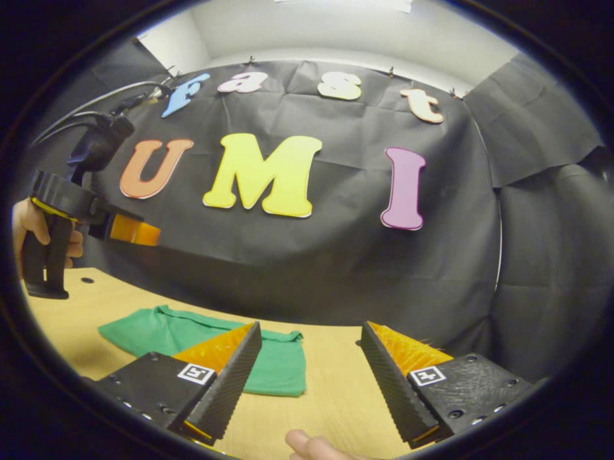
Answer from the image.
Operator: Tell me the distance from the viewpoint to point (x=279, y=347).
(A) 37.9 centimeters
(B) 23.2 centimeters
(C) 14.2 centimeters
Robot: A
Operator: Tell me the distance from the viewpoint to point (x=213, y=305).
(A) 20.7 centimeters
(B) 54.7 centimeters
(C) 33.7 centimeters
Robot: B
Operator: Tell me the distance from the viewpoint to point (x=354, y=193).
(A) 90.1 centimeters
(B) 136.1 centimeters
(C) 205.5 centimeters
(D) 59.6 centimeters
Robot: D
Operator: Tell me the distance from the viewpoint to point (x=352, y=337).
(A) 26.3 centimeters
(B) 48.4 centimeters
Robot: B
